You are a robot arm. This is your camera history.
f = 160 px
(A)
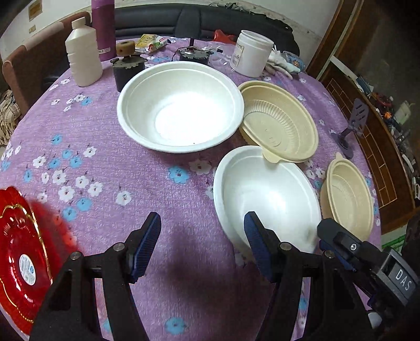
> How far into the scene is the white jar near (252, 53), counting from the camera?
around 27.2 cm
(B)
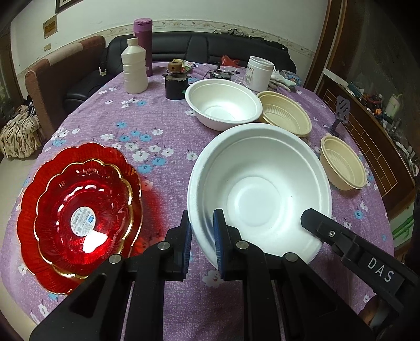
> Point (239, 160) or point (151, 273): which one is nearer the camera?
point (151, 273)
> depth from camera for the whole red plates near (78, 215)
around 16.7 cm
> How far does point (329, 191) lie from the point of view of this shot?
around 11.4 cm
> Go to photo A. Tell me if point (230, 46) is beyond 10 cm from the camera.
yes
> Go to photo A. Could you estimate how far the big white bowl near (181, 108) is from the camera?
around 22.4 cm
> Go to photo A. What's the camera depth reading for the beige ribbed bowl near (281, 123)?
around 25.3 cm
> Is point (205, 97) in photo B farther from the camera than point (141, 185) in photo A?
yes
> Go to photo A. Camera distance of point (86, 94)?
around 23.2 cm
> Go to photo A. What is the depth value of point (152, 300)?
around 11.9 cm
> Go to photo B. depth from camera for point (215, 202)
around 13.8 cm
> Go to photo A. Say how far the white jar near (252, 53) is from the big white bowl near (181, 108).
around 22.3 cm
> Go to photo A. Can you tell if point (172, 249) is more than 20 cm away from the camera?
no
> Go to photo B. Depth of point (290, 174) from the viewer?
around 14.8 cm
